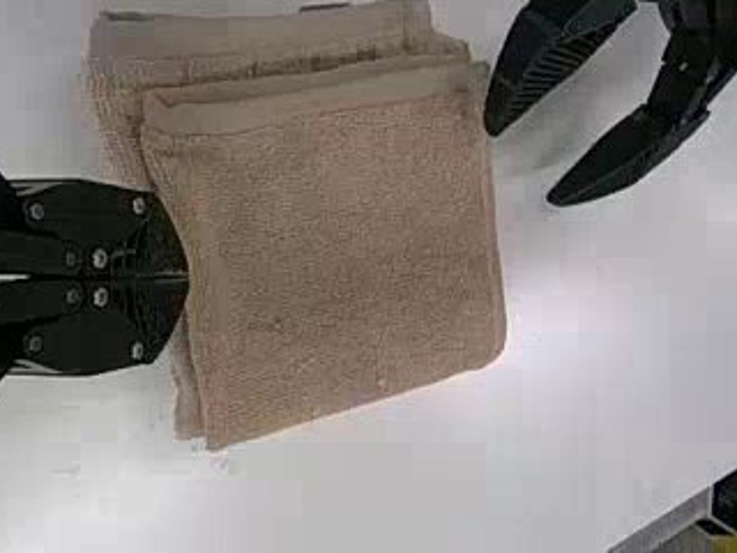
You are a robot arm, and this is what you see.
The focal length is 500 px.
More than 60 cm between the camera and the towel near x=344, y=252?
no
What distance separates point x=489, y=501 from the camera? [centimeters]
40.7 cm
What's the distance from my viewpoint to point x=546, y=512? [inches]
17.4 in
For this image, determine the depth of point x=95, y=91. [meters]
0.210 m
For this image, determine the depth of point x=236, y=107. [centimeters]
22.0 cm
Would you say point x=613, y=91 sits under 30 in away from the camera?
yes
